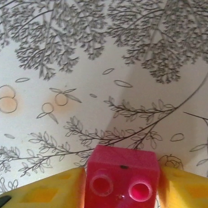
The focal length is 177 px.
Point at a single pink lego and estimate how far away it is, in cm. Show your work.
Position in the image: (123, 174)
Edges: (86, 180), (157, 185)
Span in pixels = sqrt((157 - 86)^2 + (185 - 180)^2) = 71 px
Physical span ≈ 3.0 cm
Depth = focal length * physical span / span in pixels = 177 * 3.0 / 71 = 7.5 cm
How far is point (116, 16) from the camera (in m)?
0.084
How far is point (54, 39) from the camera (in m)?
0.088
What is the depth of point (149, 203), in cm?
7.4
